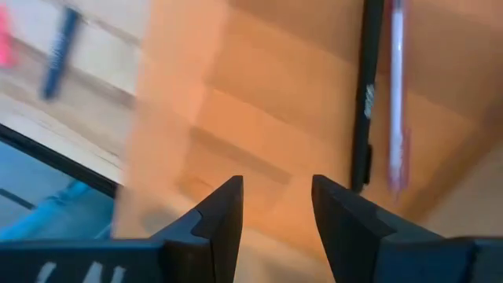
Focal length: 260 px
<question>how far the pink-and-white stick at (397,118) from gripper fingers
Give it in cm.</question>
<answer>9.6 centimeters</answer>
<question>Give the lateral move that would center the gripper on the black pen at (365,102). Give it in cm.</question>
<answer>right: 5.5 centimeters</answer>
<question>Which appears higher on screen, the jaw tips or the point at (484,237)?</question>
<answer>the jaw tips</answer>
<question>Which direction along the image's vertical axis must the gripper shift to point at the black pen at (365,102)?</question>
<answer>up</answer>
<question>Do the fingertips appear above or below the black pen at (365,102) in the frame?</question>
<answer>below</answer>
